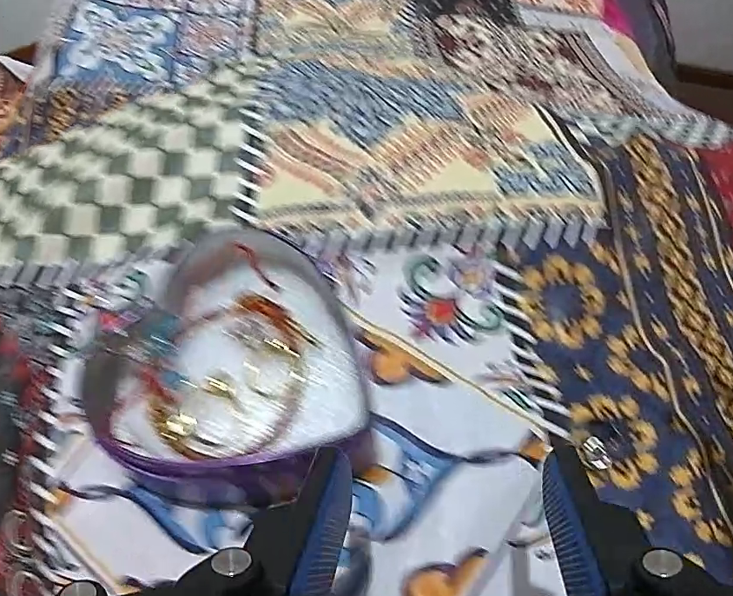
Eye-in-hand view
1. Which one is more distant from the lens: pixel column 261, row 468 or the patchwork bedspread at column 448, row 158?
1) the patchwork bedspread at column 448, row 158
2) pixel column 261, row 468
1
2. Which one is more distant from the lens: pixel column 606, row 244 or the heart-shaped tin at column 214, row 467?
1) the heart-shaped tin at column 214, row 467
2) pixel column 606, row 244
2
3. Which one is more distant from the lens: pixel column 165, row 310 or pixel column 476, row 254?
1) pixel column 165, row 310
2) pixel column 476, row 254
2
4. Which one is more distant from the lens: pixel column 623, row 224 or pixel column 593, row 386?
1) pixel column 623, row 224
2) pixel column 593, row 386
1
